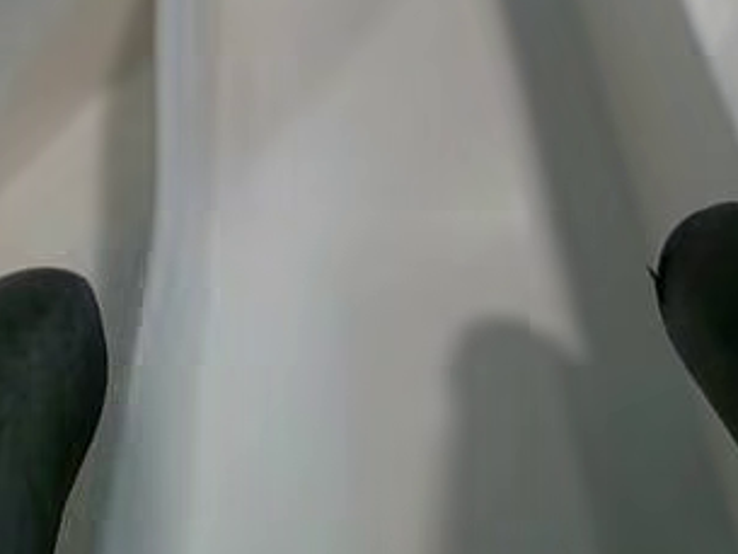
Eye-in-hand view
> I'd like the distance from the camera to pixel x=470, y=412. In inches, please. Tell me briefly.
About 4.7 inches from the camera.
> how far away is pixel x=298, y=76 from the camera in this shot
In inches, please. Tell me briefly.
Its depth is about 5.7 inches.
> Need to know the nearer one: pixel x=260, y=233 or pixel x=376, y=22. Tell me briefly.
Pixel x=260, y=233 is in front.
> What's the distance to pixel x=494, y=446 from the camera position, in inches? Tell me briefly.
4.6 inches, roughly.
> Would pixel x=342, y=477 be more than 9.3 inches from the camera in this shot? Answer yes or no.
No.
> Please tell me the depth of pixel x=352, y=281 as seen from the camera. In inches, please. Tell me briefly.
5.0 inches from the camera.
